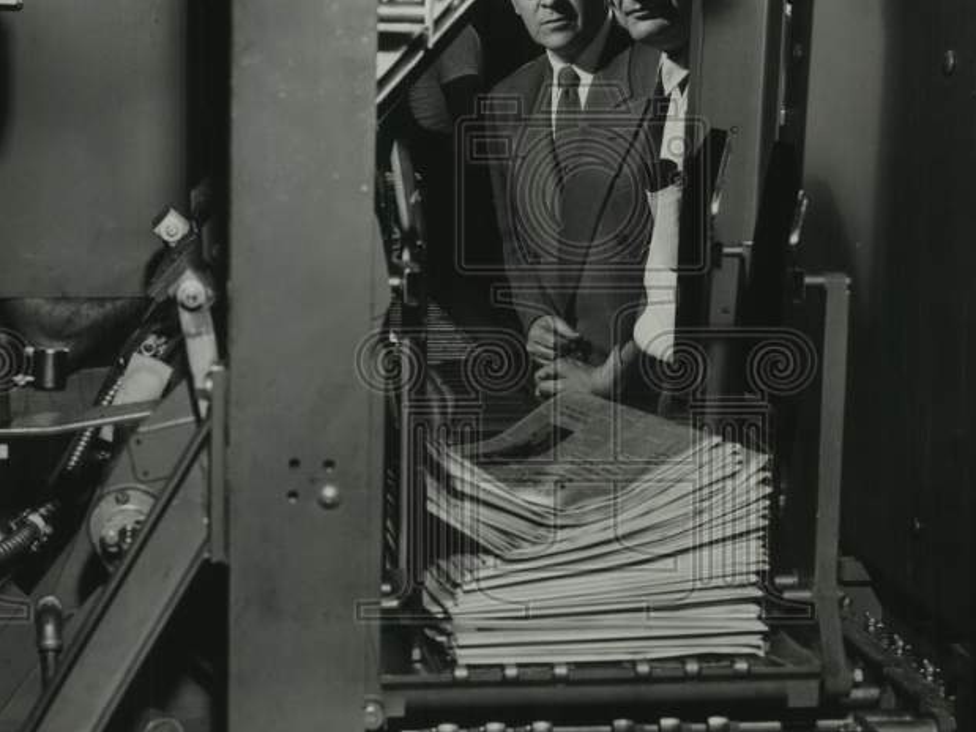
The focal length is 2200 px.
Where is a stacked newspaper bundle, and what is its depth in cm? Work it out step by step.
Pixel: (598, 538)
Opposite edges: (428, 570), (765, 535)
Span in pixels = √((765 − 428)² + (570 − 535)²) = 339 px
Real span ≈ 42.2 cm
Distance = focal length × real span / span in pixels = 2200 × 42.2 / 339 = 273.9 cm
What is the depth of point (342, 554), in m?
2.56
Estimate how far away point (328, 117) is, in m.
2.50
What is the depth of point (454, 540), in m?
2.77
